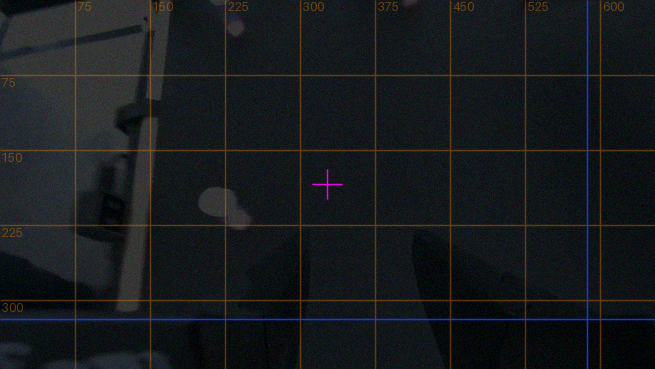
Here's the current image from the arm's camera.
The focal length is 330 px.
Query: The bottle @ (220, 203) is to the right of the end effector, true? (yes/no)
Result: no
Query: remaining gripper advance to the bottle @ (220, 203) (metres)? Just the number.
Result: 0.181
